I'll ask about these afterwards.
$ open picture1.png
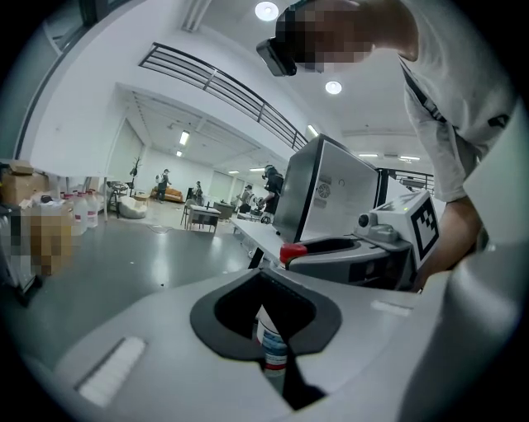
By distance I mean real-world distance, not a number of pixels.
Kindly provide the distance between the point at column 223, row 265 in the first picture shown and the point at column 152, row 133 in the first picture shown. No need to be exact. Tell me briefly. ~19 feet
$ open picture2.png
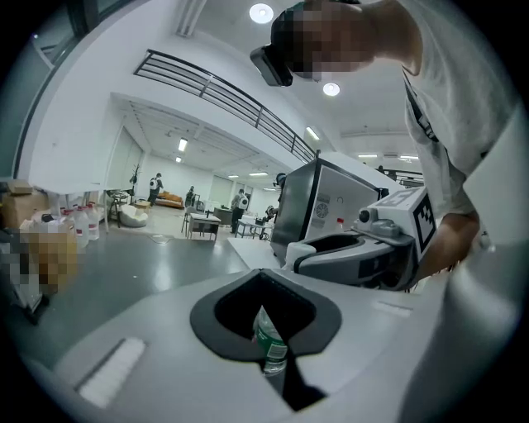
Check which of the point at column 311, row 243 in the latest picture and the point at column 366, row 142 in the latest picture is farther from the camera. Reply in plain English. Farther: the point at column 366, row 142 in the latest picture
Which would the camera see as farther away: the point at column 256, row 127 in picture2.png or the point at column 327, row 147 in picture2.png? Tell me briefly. It's the point at column 327, row 147 in picture2.png.
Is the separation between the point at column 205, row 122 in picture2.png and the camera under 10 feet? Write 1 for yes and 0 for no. 1
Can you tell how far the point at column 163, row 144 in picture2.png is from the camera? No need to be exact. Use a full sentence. The camera is 14 feet from the point at column 163, row 144 in picture2.png.
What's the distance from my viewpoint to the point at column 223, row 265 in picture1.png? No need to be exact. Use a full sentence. The point at column 223, row 265 in picture1.png sits about 5 feet away.
